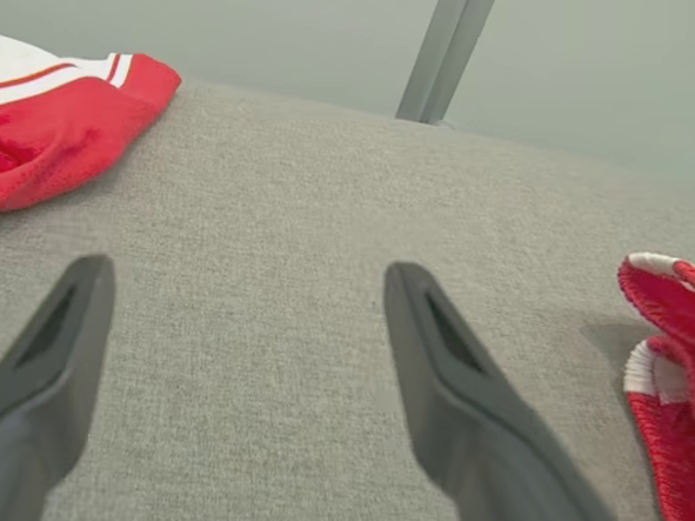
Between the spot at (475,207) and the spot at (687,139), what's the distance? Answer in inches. 24.9 in or so.
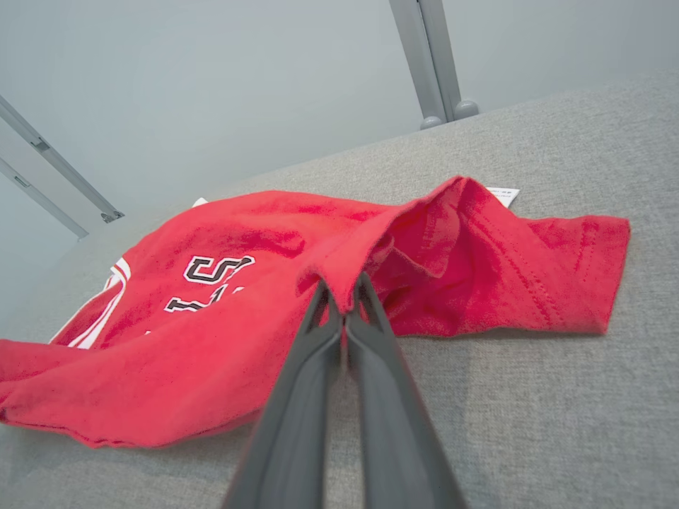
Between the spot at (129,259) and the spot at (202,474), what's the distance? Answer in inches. 8.7 in or so.
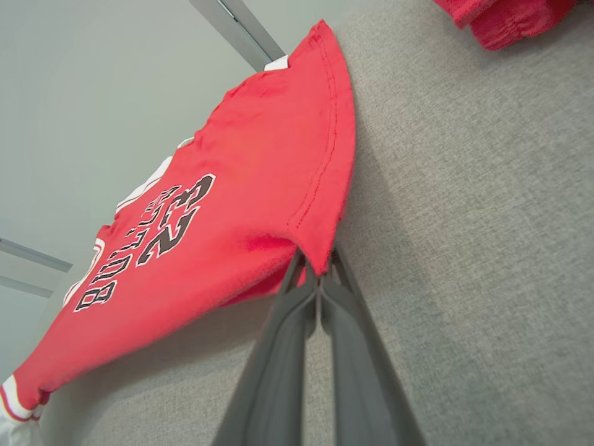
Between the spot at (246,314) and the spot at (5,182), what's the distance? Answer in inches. 37.7 in or so.
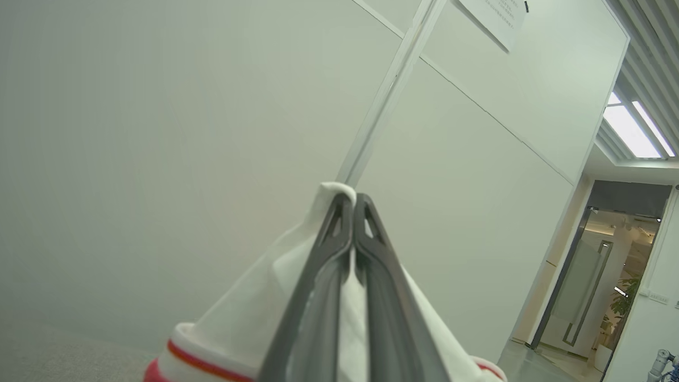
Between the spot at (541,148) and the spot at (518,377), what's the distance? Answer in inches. 97.5 in or so.
